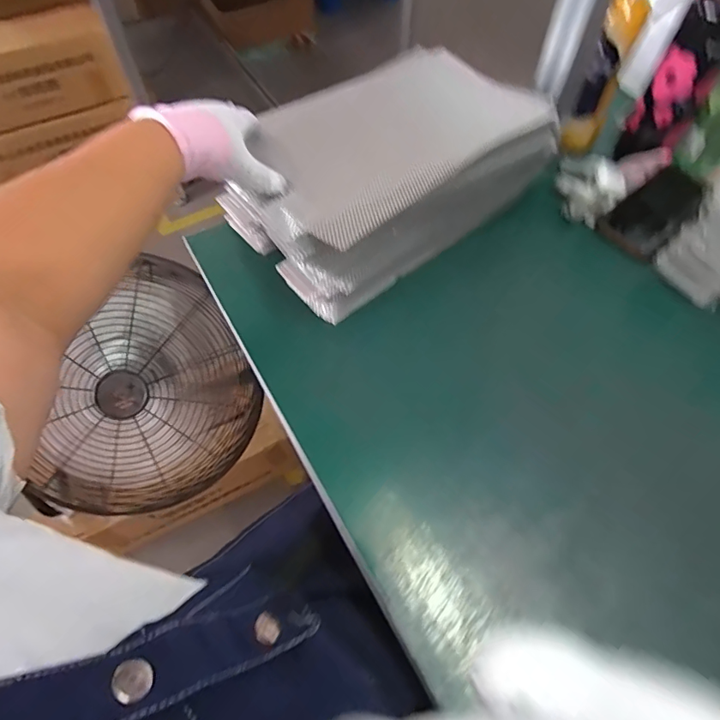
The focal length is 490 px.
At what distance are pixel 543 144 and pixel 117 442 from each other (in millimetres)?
755

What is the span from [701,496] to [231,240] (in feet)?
1.914

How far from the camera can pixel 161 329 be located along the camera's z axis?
2.675 feet

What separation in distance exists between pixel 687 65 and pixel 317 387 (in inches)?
22.59

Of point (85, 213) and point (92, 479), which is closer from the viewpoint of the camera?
point (85, 213)

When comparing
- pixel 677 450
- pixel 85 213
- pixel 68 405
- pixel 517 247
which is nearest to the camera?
pixel 85 213

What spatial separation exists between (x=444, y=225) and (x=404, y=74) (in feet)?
0.683

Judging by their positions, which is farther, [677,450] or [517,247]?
[517,247]

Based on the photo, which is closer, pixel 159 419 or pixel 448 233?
pixel 448 233

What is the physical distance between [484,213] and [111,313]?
1.920 ft

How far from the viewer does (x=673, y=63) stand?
0.576 m

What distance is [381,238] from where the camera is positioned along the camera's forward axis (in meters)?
0.507

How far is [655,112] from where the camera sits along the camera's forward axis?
609 mm

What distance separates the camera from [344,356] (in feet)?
1.964

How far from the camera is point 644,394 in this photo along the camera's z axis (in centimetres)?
52.9

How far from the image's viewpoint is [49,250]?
31.0 cm

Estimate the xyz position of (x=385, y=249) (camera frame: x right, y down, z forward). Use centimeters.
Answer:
(2.7, -11.8, 52.2)

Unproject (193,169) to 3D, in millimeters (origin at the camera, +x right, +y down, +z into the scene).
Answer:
(-142, -162, 415)

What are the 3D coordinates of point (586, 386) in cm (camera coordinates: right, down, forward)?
(25.5, 2.9, 54.8)

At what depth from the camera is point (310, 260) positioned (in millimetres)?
482

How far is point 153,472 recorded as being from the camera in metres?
0.830

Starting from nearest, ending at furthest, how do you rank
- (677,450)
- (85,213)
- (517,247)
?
(85,213)
(677,450)
(517,247)

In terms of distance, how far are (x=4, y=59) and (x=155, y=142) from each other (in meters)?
1.173
